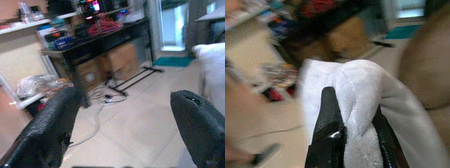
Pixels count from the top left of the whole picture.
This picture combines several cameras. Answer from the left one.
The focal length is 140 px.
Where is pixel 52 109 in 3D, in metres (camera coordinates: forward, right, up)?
(0.067, -0.029, -0.012)

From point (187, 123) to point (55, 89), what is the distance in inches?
55.25

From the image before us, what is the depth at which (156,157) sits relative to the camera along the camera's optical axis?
93.4cm

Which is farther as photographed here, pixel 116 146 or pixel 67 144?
pixel 116 146

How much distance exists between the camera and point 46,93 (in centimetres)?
136.7

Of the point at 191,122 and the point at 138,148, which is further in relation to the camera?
the point at 138,148

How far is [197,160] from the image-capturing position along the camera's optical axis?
0.246ft

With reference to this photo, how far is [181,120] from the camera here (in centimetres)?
8.9

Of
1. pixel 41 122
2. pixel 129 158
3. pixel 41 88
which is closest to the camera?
pixel 41 122

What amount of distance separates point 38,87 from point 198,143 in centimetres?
157.0

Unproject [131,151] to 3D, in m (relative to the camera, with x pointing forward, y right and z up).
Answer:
(1.004, 0.118, -0.477)

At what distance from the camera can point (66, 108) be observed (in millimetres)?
75

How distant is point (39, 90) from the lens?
1.402 metres

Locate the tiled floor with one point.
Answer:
[140,126]

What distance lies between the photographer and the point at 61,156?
7.1 centimetres

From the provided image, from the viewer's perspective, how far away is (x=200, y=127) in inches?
2.76

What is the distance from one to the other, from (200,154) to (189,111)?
22mm
